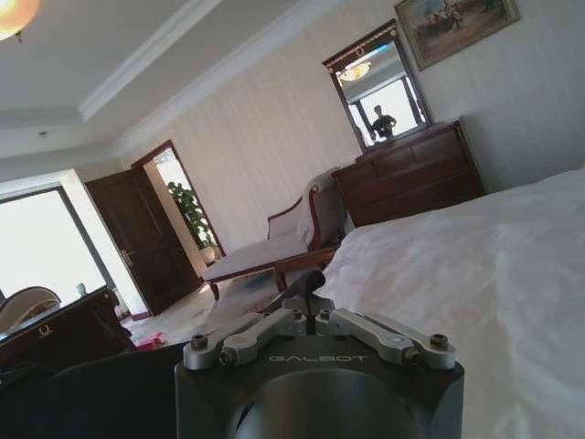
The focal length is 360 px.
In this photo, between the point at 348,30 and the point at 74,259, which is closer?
the point at 348,30

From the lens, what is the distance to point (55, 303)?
13.459 ft

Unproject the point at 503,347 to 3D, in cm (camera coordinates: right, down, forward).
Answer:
(38.6, 22.4, 63.7)

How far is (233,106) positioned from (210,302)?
2.328m

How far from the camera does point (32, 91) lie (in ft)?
10.129

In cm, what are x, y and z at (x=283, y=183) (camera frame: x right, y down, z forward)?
(-5.4, -45.6, 416.2)

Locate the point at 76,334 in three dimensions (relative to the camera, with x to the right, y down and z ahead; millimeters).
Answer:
(-1825, 961, 3047)

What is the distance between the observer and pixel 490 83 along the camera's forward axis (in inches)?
116.56

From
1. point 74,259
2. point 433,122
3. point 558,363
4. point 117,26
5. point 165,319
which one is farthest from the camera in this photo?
point 74,259

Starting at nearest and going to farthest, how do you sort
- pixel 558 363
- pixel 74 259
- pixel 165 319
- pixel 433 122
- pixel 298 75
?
pixel 558 363, pixel 433 122, pixel 298 75, pixel 165 319, pixel 74 259

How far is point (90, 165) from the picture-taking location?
4.748 meters

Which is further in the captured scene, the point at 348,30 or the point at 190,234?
the point at 190,234

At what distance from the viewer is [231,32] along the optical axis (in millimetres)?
3332

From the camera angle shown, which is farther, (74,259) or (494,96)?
(74,259)

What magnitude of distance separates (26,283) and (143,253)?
4.772ft

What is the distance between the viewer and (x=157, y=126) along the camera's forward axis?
470.0 cm

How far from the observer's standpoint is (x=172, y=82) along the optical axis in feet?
12.790

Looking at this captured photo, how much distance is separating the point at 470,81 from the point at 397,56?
2.177 feet

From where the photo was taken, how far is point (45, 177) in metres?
4.404

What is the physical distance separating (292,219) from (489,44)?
2433 mm

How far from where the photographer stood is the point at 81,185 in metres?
4.580

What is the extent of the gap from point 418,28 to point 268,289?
281.8cm

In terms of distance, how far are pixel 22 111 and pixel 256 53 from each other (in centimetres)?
234.5
